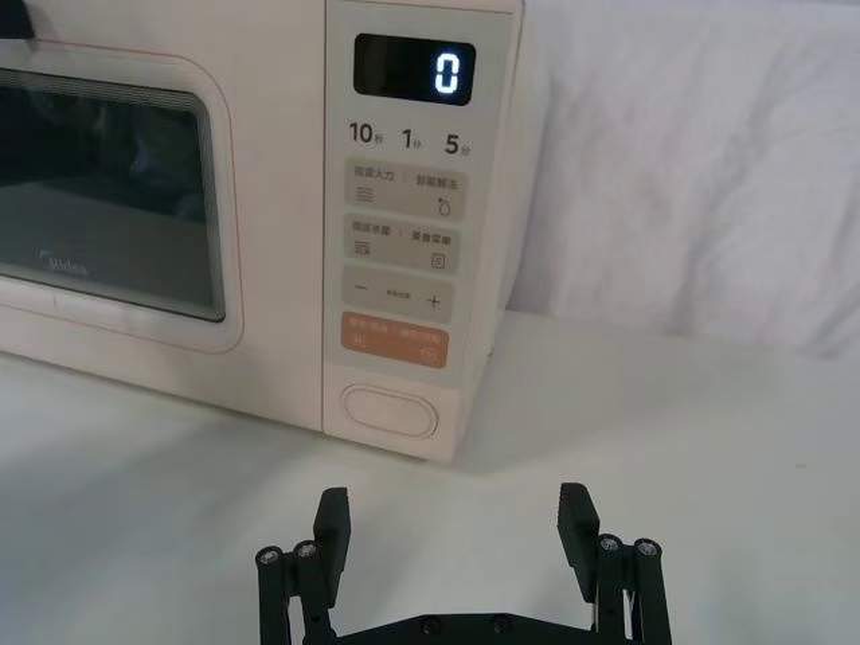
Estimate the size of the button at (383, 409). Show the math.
Physical size ~ 5.5 cm
Edges: (343, 402), (437, 420)
Size in pixels = sqrt((437 - 343)**2 + (420 - 402)**2) = 96 px
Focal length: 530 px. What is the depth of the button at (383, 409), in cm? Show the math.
Depth = focal length * physical size / size in pixels = 530 * 5.5 / 96 = 30.4 cm
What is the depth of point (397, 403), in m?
0.294
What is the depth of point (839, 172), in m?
0.494
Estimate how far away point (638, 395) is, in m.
0.418
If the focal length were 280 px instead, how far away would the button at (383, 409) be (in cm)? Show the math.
Depth = focal length * physical size / size in pixels = 280 * 5.5 / 96 = 16.0 cm
